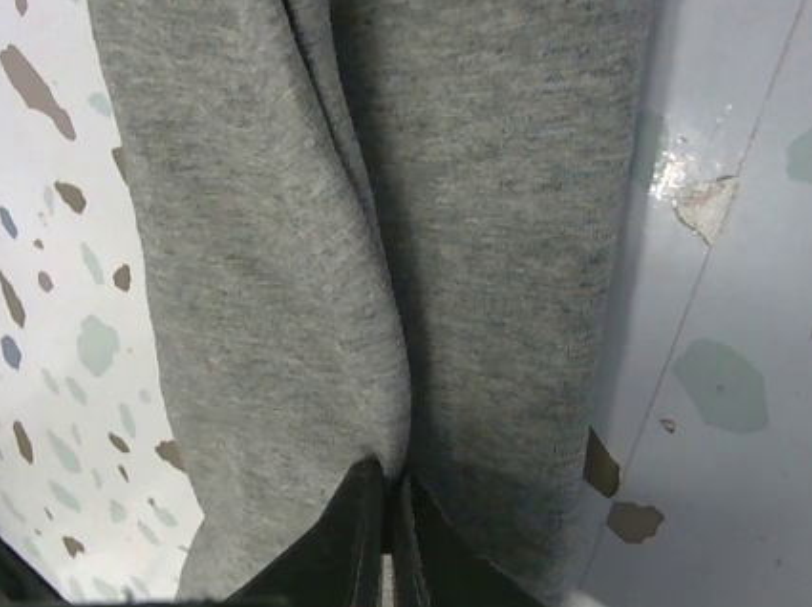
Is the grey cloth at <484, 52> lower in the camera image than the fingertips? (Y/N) N
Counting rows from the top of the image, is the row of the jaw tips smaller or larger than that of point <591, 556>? smaller
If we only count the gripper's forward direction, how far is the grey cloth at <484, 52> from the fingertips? 22 mm
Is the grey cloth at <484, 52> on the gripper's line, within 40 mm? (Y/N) N
